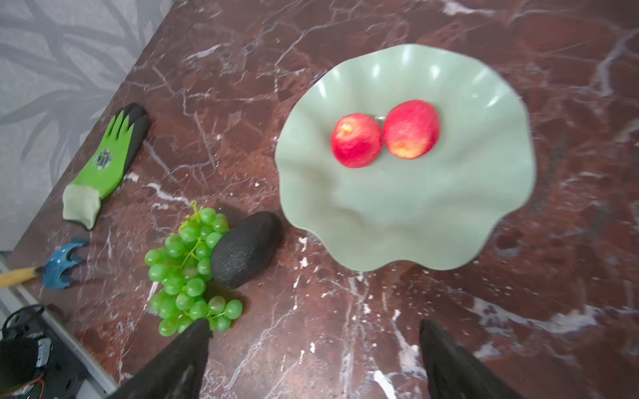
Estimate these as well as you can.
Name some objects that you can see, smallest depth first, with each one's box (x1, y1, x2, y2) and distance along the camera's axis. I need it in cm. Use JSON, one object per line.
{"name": "light green bowl", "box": [275, 45, 535, 271], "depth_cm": 22.4}
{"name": "red apple", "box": [383, 100, 440, 159], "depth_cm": 22.6}
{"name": "black avocado", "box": [211, 211, 283, 289], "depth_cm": 23.5}
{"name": "red apple", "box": [331, 113, 382, 168], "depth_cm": 23.7}
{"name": "green grape bunch", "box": [145, 201, 243, 336], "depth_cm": 27.3}
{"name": "green gardening glove", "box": [63, 104, 149, 229], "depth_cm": 43.1}

